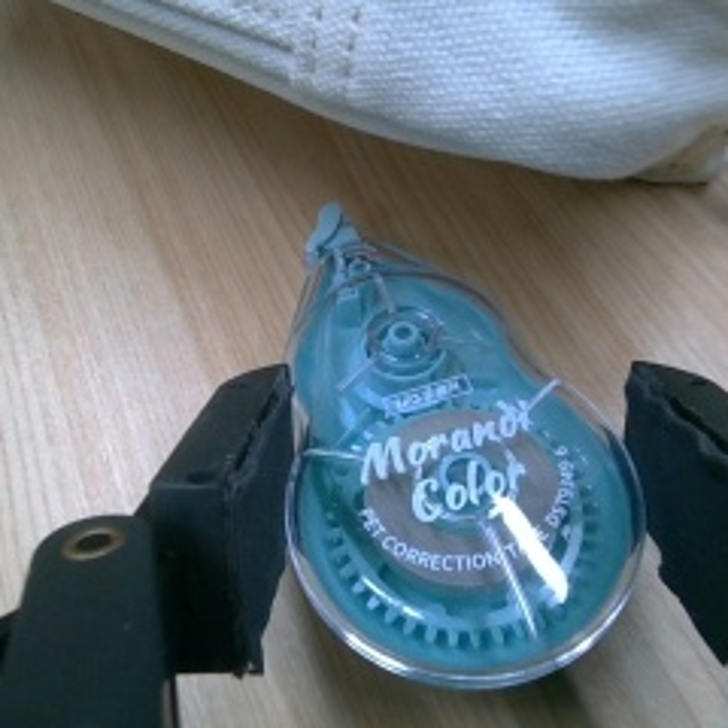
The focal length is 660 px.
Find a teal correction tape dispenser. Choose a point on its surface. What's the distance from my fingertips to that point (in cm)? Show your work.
Where the fingertips would meet: pixel (454, 414), depth ≈ 11.2 cm
Teal correction tape dispenser: pixel (468, 508), depth ≈ 8.2 cm
Forward = object depth − fingertip depth = 8.2 − 11.2 = -3.0 cm
Right of the fingertips ≈ -0.1 cm
Down from the fingertips ≈ 1.0 cm
Straight-line distance = √(forward² + right² + down²) = √((-3.0)² + (-0.1)² + 1.0²) = 3.2 cm
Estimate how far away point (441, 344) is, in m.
0.093
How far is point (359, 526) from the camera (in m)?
0.084
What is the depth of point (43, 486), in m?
0.119
